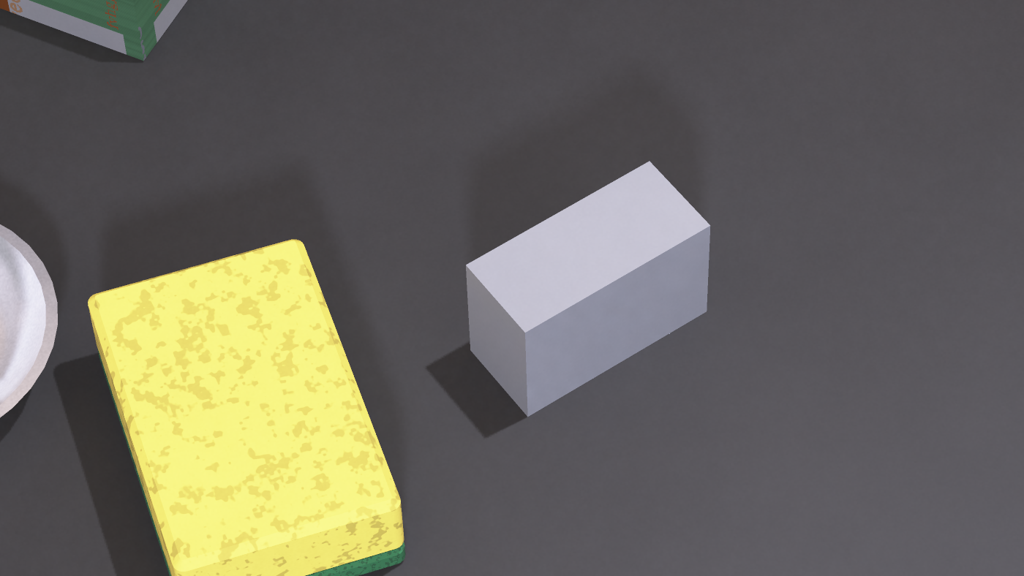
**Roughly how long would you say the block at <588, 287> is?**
~0.068 metres

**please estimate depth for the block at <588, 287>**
~0.799 metres

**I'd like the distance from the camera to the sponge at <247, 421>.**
~0.788 metres

